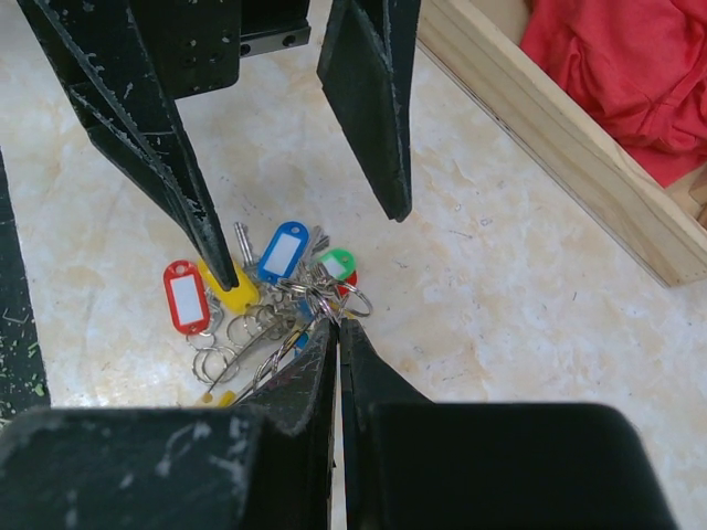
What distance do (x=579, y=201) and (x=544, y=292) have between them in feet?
0.296

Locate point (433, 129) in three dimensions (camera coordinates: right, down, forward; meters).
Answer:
(0.065, -0.112, 0.350)

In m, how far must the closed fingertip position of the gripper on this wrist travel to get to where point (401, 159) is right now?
0.064

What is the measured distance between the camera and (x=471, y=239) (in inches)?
13.03

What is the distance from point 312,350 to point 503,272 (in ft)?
0.832

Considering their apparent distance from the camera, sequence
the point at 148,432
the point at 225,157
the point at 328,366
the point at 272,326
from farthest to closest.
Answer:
the point at 225,157 > the point at 272,326 > the point at 328,366 > the point at 148,432

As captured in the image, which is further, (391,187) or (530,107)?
(530,107)

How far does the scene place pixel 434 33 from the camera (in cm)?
34.9

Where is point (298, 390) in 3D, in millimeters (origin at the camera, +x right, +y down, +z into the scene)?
(-11, 24, 84)

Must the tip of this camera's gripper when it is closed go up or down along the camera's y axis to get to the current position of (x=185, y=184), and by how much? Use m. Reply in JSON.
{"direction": "up", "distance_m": 0.044}

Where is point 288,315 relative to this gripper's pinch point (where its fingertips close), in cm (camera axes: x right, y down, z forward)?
(-3.8, 1.0, 13.4)

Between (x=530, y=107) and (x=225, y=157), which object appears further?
(x=530, y=107)

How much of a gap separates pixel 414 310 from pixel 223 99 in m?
0.206

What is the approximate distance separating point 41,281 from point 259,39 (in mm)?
199

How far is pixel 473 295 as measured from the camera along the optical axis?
31.8cm

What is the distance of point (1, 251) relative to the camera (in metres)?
0.270

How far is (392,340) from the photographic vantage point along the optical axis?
11.62 inches

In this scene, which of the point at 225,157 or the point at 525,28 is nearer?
the point at 225,157

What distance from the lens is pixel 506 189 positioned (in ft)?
1.151

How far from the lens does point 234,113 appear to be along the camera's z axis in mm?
314

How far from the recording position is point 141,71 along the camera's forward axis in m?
0.108

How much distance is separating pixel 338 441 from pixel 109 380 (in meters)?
0.230

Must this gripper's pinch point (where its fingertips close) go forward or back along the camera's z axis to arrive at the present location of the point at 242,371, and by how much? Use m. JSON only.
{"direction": "forward", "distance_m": 0.119}

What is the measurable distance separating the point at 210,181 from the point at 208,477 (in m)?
0.290

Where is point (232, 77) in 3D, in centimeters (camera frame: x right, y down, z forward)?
(-4.8, -7.5, 17.0)

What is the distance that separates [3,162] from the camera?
0.885ft

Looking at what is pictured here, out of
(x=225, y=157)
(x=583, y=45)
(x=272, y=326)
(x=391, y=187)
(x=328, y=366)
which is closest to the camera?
(x=328, y=366)
